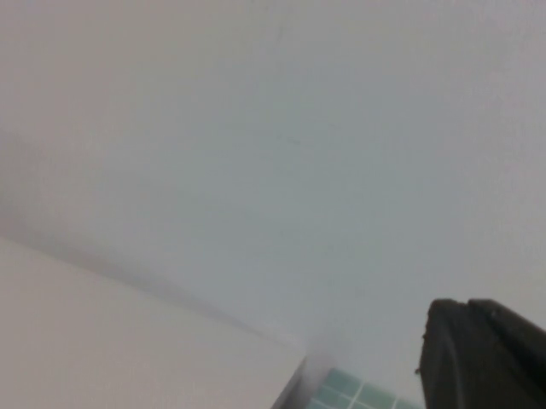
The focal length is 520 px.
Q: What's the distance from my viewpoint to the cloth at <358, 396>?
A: It's about 23.0 inches away.
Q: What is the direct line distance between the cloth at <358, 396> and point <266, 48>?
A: Looks like 15.4 inches.
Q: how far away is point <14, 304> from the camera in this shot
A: 26.2 inches, roughly.
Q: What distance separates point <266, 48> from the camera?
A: It's 20.8 inches away.
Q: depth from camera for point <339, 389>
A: 23.4 inches.
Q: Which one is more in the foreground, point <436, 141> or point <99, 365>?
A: Point <436, 141> is in front.
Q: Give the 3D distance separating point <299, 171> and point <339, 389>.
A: Somewhere around 10.0 inches.
